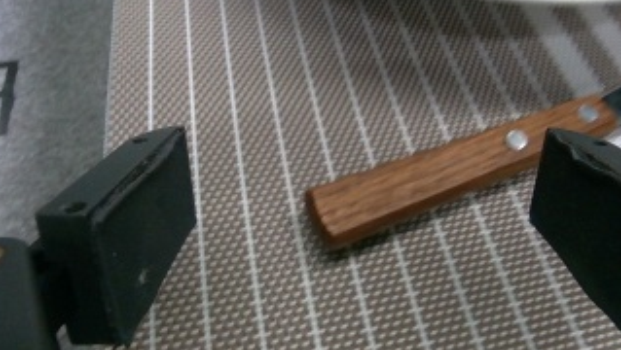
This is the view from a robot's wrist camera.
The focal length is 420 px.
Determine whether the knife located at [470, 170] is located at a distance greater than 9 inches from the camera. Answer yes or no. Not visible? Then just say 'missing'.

No.

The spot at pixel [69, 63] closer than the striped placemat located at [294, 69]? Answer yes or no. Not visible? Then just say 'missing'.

No.

